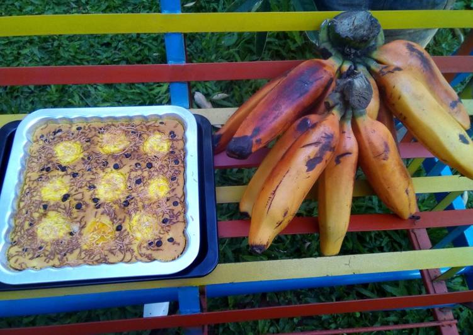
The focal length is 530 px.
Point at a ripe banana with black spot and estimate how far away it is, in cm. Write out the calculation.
Pixel: (293, 180)
Opposite edges: (250, 247), (339, 106)
Size in pixels = sqrt((339 - 250)**2 + (247 - 106)**2) = 167 px
True size ~ 18.7 cm
Distance from the camera = focal length * true size / size in pixels = 530 * 18.7 / 167 = 59.3 cm
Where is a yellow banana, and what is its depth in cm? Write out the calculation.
Pixel: (337, 190)
Opposite edges: (327, 254), (349, 109)
Size in pixels = sqrt((349 - 327)**2 + (254 - 109)**2) = 147 px
True size ~ 17.4 cm
Distance from the camera = focal length * true size / size in pixels = 530 * 17.4 / 147 = 62.7 cm
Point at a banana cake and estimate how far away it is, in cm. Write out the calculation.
Pixel: (101, 195)
Opposite edges: (10, 234), (182, 162)
Size in pixels = sqrt((182 - 10)**2 + (234 - 162)**2) = 186 px
True size ~ 23.7 cm
Distance from the camera = focal length * true size / size in pixels = 530 * 23.7 / 186 = 67.5 cm
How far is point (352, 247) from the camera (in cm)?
95.3
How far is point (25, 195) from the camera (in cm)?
66.8
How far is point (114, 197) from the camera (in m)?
0.672
